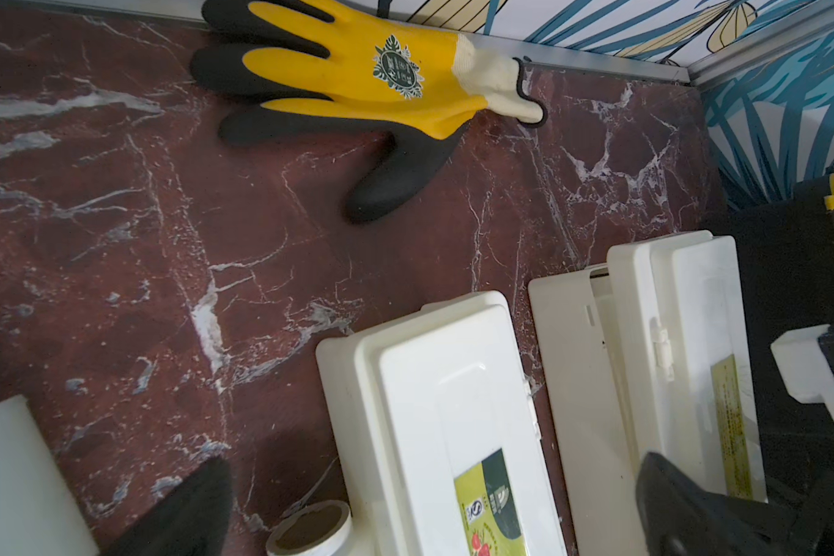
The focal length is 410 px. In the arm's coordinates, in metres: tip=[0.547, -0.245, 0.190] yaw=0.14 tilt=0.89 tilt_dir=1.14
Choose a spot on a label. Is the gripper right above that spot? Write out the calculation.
Label: pixel (497, 550)
Going straight down, the gripper lands at: (268, 401)
Gap right in the picture: about 0.084 m
Gap up in the picture: about -0.056 m
Picture right, in the arm's axes = (cos(yaw), sin(yaw)) = (cos(0.14), sin(0.14)) = (0.990, 0.140)
Picture up, in the arm's axes = (-sin(yaw), cos(yaw)) = (-0.140, 0.990)
Move = gap right * picture right + gap up * picture up = 0.084 * (0.990, 0.140) + (-0.056) * (-0.140, 0.990) = (0.091, -0.044) m
Target = tip + move = (0.547, -0.245) + (0.091, -0.044) = (0.638, -0.289) m
Length of the move = sqrt(0.091^2 + (-0.044)^2) = 0.101 m
Lined up (within 0.02 m)? 0.101 >= 0.02, so no
